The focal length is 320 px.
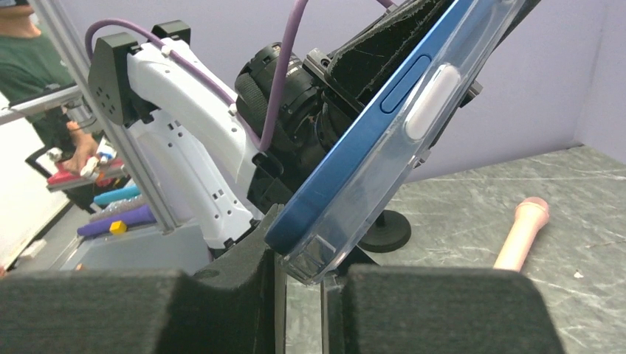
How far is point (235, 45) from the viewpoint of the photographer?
609mm

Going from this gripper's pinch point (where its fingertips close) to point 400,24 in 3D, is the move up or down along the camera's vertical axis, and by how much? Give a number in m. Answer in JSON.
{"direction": "up", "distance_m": 0.074}

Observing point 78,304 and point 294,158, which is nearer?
point 78,304

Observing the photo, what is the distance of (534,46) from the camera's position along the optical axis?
658mm

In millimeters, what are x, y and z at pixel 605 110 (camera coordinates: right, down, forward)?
(614, -138, 679)

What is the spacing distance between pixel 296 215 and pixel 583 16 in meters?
0.845

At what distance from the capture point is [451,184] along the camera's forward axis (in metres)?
0.702

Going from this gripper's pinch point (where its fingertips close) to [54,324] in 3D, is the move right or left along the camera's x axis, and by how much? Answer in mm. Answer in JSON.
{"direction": "left", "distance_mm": 19}

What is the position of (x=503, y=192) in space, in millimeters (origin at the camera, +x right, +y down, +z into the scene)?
(375, 34, 646)

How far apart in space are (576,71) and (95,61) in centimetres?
88.0

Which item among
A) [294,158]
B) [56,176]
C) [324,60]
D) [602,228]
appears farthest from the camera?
[56,176]

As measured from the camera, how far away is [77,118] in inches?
29.60

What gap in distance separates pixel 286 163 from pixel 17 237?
117.20 inches

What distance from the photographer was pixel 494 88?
696mm

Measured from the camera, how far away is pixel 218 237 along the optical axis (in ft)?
1.406

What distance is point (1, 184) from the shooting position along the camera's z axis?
2.257 metres

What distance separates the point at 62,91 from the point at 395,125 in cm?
89.8

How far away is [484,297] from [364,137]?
0.046 meters

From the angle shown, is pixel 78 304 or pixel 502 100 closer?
pixel 78 304

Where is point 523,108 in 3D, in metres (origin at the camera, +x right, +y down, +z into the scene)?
(0.466, -0.152, 0.724)

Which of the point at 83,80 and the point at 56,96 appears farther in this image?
the point at 56,96

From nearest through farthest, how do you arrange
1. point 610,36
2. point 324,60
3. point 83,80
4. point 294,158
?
point 324,60
point 294,158
point 83,80
point 610,36

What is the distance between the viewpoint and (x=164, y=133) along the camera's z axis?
385 millimetres

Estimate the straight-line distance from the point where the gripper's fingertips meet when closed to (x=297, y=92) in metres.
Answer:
0.114

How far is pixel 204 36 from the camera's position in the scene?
596mm

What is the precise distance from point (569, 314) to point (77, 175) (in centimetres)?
140.9

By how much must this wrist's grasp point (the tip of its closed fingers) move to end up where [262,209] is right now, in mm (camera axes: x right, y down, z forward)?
(-46, 12, 146)
